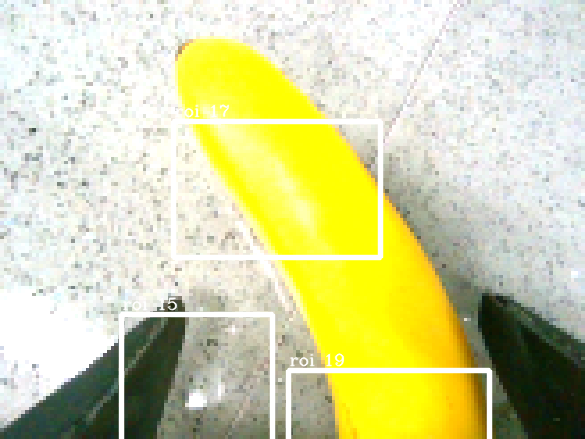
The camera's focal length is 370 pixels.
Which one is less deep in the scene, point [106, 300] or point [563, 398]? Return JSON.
{"result": "point [563, 398]"}

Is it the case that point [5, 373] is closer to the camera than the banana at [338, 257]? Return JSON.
{"result": false}

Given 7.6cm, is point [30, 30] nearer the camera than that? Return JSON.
{"result": false}

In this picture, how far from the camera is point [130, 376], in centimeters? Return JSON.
{"result_cm": 7.2}

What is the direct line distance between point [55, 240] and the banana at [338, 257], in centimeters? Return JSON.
{"result_cm": 9.0}

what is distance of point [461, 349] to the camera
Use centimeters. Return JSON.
{"result_cm": 8.0}

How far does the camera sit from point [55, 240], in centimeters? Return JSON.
{"result_cm": 11.3}

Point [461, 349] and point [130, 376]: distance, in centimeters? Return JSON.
{"result_cm": 7.0}

